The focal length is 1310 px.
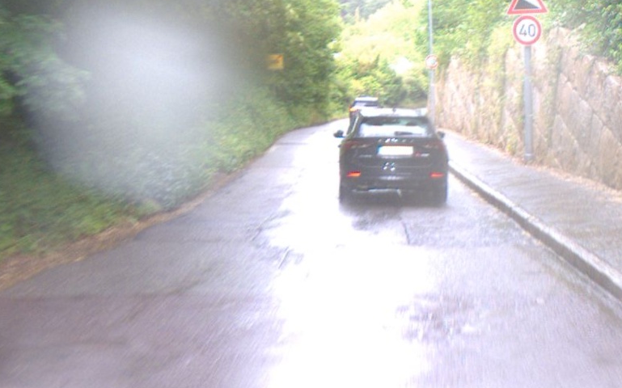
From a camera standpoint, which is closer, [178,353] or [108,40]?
[178,353]

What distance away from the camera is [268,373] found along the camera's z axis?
296 inches

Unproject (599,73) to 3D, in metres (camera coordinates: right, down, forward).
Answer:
(4.52, -1.79, 20.28)

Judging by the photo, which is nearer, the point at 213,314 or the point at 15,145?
the point at 213,314

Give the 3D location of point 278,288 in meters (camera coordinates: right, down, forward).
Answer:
(-0.27, 0.75, 10.94)

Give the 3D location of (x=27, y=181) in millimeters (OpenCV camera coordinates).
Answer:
(-2968, -127, 13726)

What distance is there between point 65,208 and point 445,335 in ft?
23.5

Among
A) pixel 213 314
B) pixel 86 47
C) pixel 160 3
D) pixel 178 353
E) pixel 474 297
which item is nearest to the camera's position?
pixel 178 353

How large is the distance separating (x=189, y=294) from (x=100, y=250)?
402cm

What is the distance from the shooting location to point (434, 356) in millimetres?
8021

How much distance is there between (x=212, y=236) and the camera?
51.1ft

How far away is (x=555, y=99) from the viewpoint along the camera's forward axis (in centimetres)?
2524

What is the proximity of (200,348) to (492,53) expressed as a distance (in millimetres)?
26824

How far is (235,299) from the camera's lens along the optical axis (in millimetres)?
10394

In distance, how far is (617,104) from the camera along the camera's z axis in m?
19.3

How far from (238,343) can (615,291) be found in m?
3.59

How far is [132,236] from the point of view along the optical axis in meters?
15.7

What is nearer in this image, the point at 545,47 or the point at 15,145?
the point at 15,145

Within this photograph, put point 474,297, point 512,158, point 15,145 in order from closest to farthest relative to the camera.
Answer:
point 474,297 < point 15,145 < point 512,158

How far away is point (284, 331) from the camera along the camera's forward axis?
349 inches

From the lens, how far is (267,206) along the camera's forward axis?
19831 mm

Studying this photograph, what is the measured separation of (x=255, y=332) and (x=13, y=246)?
5.01m

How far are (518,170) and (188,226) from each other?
944cm
